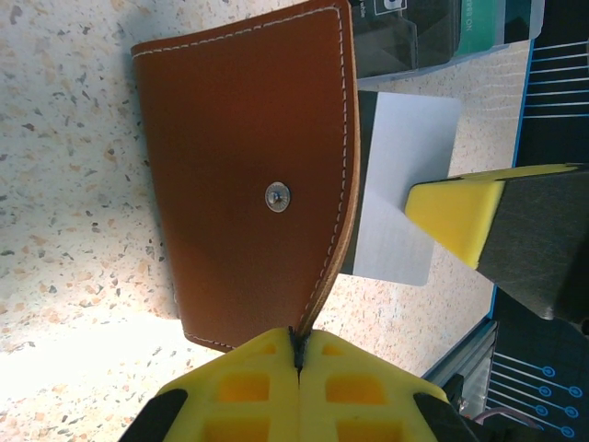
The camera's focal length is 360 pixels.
What is the distance between the camera and the spot at pixel [537, 398]?
About 62.3cm.

What is the distance between the camera and the spot at pixel [376, 114]?
About 15.8cm.

What is the distance between the camera and the spot at pixel [60, 47]?
About 10.5cm.

What is the distance between the camera and the spot at pixel [404, 359]?
About 34.5cm.

